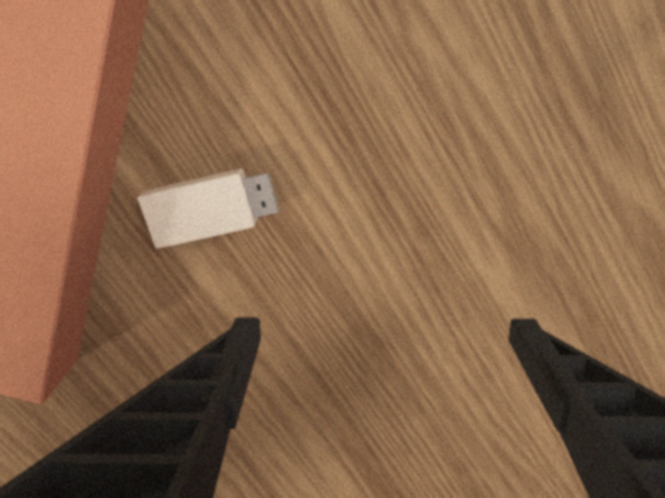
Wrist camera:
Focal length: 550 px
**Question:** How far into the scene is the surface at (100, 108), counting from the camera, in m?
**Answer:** 0.163 metres

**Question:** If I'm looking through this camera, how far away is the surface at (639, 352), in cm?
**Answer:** 22.2 centimetres

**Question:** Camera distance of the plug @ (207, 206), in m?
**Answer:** 0.190 metres

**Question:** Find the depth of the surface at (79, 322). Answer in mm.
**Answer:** 208 millimetres

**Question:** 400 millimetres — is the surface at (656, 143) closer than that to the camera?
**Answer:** Yep

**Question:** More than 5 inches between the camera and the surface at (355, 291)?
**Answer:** Yep

